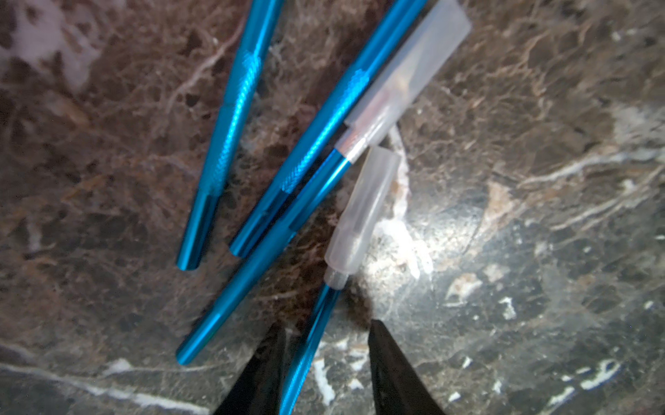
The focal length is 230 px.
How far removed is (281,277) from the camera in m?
0.09

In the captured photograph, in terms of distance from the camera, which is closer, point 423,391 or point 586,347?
point 423,391

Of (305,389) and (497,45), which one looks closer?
(497,45)

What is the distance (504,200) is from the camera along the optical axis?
0.09m

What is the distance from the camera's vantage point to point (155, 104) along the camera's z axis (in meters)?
0.07

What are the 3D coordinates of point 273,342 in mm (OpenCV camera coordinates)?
(-18, 46, 80)

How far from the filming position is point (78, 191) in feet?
0.25

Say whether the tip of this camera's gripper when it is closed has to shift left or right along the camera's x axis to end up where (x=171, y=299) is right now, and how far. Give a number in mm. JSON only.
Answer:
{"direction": "left", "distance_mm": 60}

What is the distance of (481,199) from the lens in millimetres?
90

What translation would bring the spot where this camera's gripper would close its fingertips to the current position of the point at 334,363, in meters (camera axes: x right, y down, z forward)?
(0.003, 0.018, 0.010)

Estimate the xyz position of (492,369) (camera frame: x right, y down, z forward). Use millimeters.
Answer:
(82, 78, 115)

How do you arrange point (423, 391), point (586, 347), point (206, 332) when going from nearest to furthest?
1. point (423, 391)
2. point (206, 332)
3. point (586, 347)

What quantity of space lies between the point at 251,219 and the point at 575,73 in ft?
0.40

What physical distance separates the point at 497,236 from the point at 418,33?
79 mm

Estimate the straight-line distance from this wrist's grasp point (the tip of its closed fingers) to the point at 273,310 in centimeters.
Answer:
2.3

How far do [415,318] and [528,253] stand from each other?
54mm

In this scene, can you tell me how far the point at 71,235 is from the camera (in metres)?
0.08

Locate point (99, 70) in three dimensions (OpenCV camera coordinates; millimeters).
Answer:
(-67, -36, 69)

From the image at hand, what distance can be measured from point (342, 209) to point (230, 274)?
0.05 metres

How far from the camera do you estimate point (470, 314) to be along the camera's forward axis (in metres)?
0.10

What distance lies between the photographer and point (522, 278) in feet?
0.34

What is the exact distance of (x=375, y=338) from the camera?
0.08 m

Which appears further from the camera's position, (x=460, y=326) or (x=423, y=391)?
(x=460, y=326)

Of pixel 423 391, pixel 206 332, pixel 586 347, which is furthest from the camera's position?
pixel 586 347

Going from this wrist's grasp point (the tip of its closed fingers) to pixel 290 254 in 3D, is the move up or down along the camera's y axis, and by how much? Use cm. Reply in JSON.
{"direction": "up", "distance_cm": 3.1}

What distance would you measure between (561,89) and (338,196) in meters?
0.09

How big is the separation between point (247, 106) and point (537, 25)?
0.316 ft
